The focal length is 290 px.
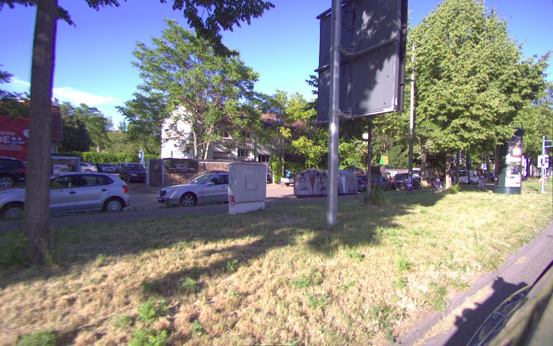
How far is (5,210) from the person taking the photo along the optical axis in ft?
25.5

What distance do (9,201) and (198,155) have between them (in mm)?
23357

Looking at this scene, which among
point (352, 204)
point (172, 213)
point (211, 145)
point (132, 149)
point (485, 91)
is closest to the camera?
point (172, 213)

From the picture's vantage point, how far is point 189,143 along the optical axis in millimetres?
27297

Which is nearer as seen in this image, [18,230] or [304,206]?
[18,230]

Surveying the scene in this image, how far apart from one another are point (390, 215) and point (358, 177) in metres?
10.4

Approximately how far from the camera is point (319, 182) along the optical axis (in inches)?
618

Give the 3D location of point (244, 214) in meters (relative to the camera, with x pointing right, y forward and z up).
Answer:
(-0.78, 7.96, -1.21)

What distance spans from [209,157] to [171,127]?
5246mm

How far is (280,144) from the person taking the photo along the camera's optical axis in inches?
1539

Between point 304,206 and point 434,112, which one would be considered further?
point 434,112

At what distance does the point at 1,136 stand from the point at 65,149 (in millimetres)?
52790

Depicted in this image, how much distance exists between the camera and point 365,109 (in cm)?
628

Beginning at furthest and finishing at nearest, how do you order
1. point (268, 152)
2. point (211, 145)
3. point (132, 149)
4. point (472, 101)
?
point (132, 149), point (268, 152), point (211, 145), point (472, 101)

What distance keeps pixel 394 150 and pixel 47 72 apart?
204 ft

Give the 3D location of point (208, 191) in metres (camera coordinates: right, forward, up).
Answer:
(-2.70, 12.07, -0.88)

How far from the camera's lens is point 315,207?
9076 millimetres

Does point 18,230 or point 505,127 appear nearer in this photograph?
point 18,230

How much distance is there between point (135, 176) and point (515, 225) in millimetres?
25103

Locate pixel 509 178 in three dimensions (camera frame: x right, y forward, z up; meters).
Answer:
(16.34, 19.78, -0.62)

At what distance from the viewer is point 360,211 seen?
28.2ft

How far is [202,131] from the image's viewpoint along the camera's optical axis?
27.3 metres

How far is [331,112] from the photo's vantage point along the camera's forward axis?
6.26m
